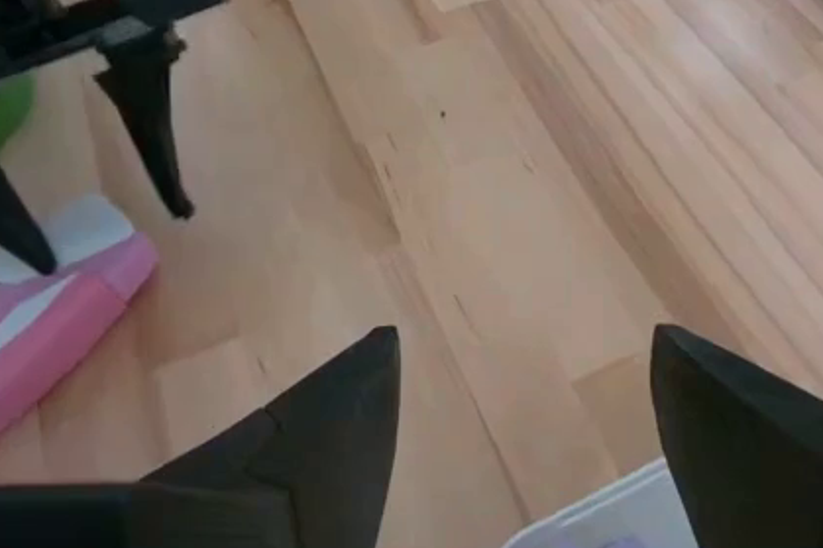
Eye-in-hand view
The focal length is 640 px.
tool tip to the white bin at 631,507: 14.8 centimeters
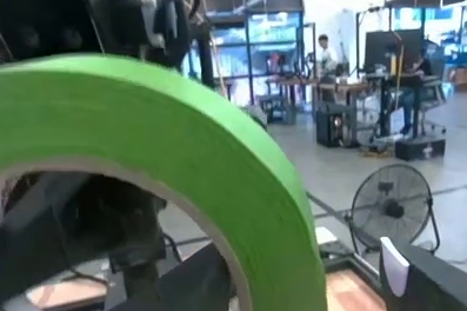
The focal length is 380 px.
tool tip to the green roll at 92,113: 6.6 centimeters
